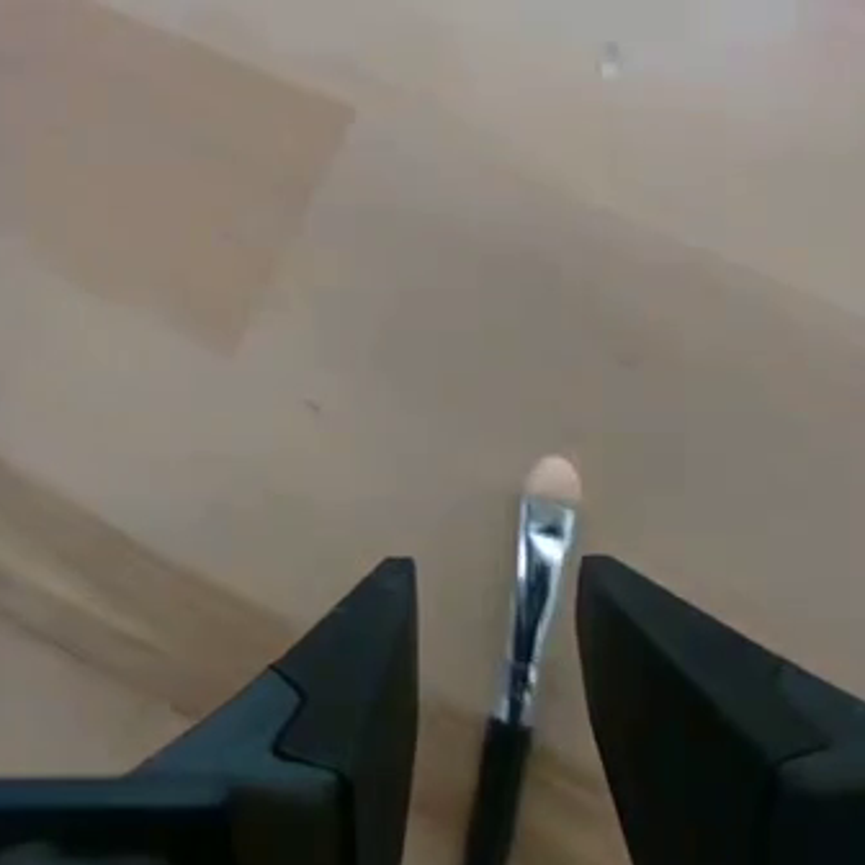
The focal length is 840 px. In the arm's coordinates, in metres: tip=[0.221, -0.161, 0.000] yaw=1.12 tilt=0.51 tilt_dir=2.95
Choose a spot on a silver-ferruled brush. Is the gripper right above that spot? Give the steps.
Silver-ferruled brush: at (521, 619)
Going straight down, the gripper lands at: (517, 594)
Gap right in the picture ≈ 0.000 m
Gap up in the picture ≈ -0.003 m
Picture right, in the arm's axes = (cos(yaw), sin(yaw)) = (cos(1.12), sin(1.12)) = (0.436, 0.900)
Picture up, in the arm's axes = (-sin(yaw), cos(yaw)) = (-0.900, 0.436)
Move = gap right × picture right + gap up × picture up = 0.000 × (0.436, 0.900) + (-0.003) × (-0.900, 0.436) = (0.003, -0.001) m
Target = tip + move = (0.221, -0.161) + (0.003, -0.001) = (0.224, -0.162) m
Distance to move = √(0.003² + (-0.001)²) = 0.003 m
Lined up (within 0.02 m)? 0.003 < 0.02, so yes
